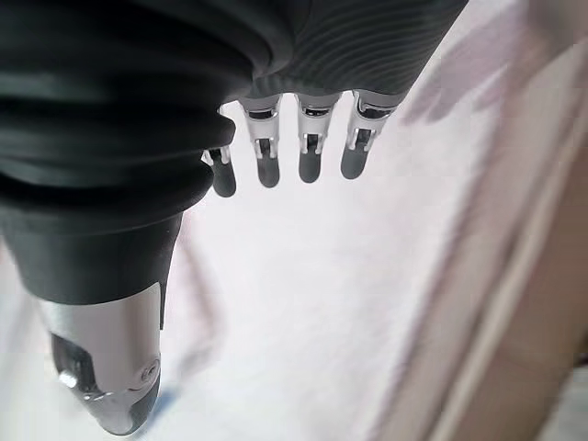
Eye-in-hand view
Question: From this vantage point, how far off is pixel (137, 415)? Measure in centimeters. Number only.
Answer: 8.4

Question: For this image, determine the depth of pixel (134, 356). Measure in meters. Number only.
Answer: 0.073

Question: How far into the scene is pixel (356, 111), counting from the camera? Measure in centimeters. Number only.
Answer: 12.4

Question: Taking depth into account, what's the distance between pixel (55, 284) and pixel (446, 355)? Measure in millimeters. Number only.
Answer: 365

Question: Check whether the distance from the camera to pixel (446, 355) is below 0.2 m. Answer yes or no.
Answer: No

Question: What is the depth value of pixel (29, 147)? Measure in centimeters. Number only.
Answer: 4.5

